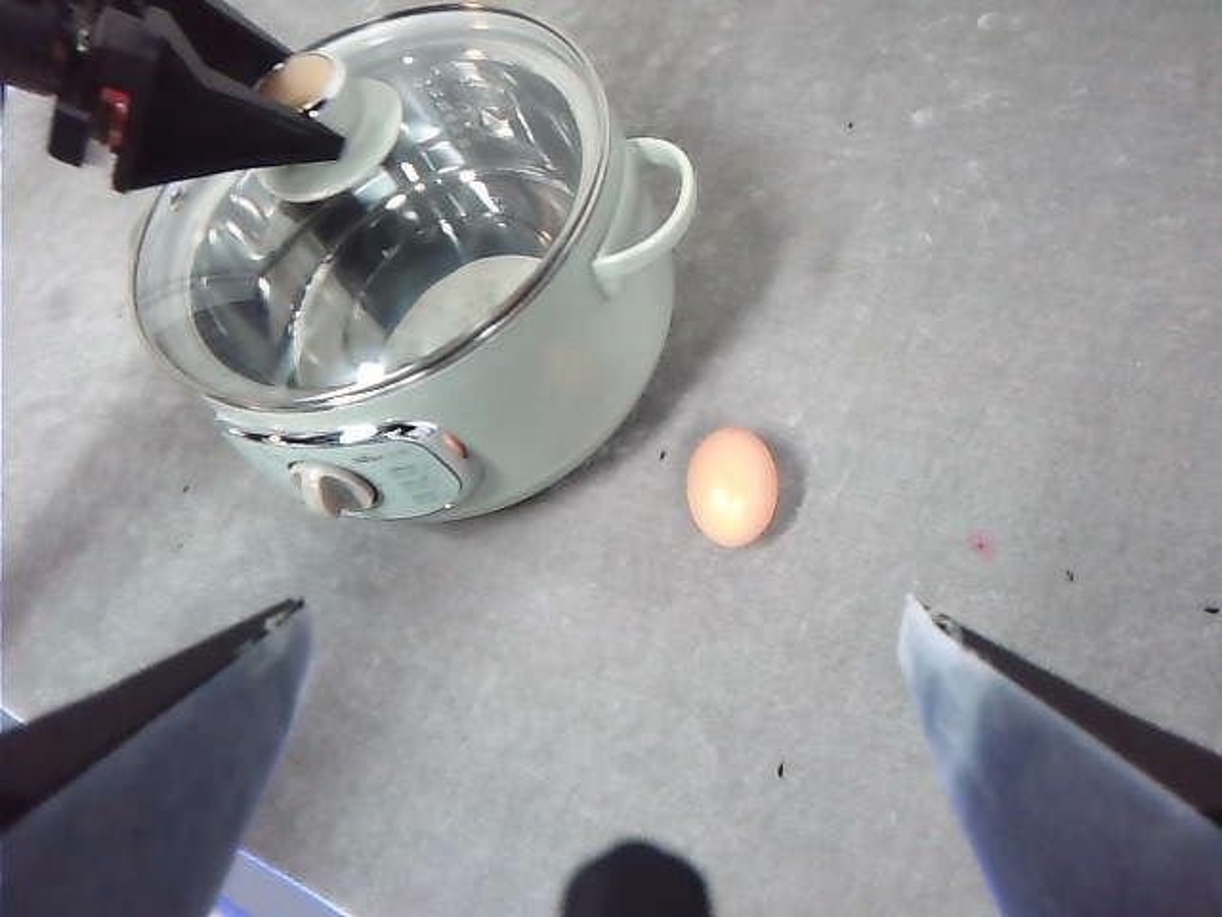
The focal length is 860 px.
<question>Give your best guess for how wide the egg is.</question>
<answer>Edge to edge, the egg spans 4.3 centimeters.</answer>
